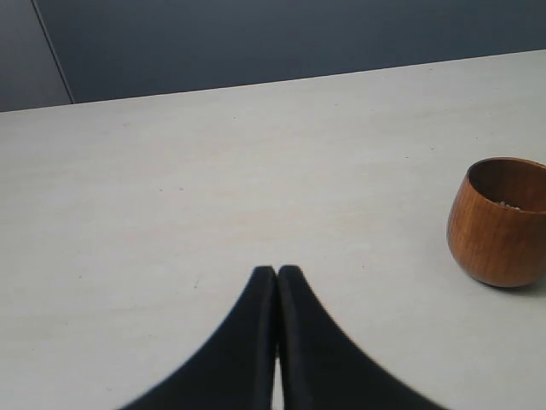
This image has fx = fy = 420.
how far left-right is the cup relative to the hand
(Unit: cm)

14.6 centimeters right

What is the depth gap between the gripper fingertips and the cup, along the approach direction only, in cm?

14.6 centimeters

